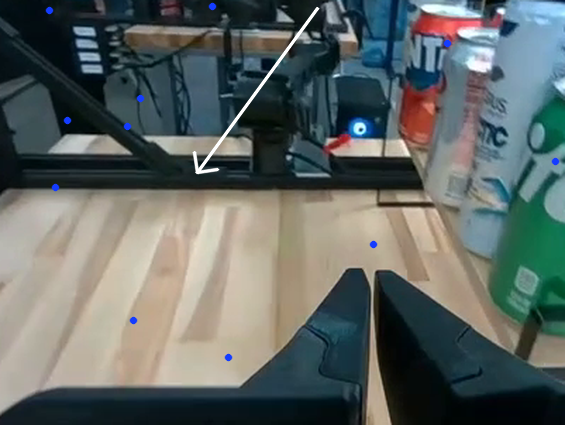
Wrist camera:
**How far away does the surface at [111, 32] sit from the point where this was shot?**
168.9 cm

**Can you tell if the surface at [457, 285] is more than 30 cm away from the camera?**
Yes

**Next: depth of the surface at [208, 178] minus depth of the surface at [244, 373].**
26.5 cm

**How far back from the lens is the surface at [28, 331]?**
44.3 cm

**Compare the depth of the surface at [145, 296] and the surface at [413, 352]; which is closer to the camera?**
The surface at [413, 352]

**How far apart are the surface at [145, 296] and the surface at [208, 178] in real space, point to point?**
22.4 cm

